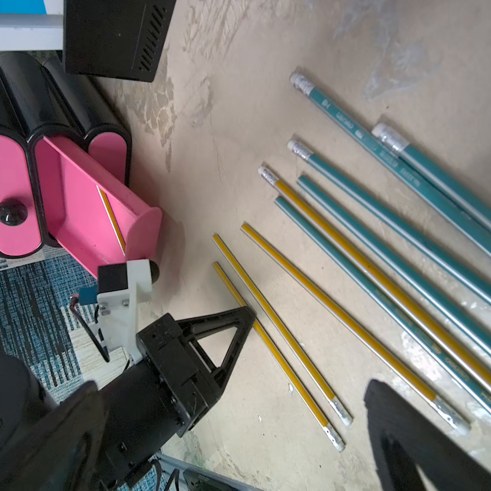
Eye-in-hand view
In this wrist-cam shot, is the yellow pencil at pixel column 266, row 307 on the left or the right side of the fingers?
Confirmed: right.
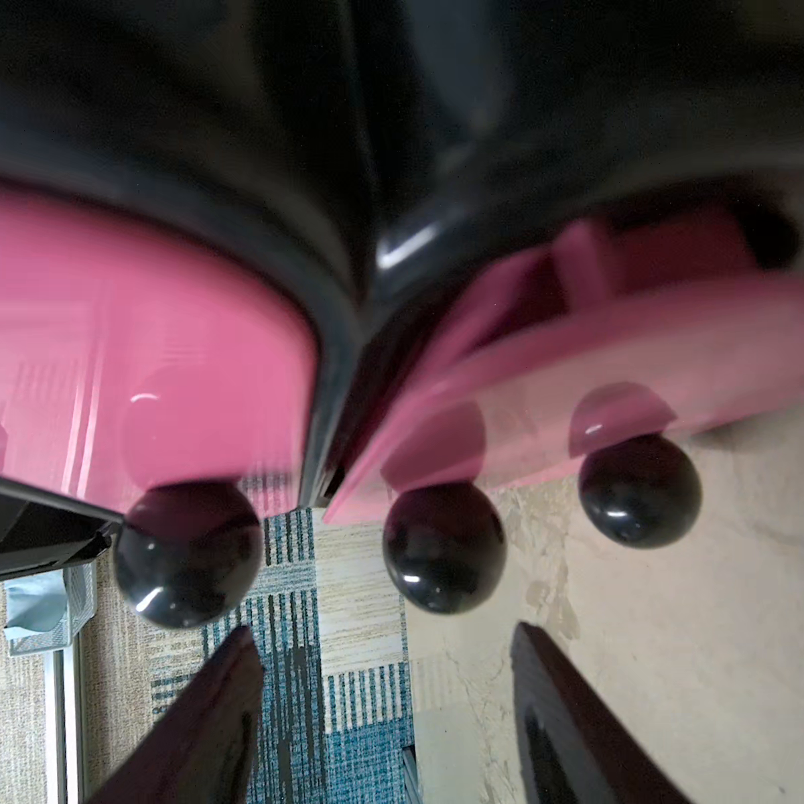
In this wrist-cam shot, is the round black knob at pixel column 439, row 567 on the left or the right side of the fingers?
Confirmed: right.
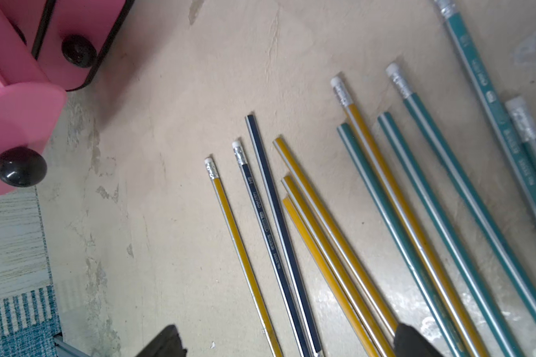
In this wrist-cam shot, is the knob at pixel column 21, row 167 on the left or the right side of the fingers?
Confirmed: left.
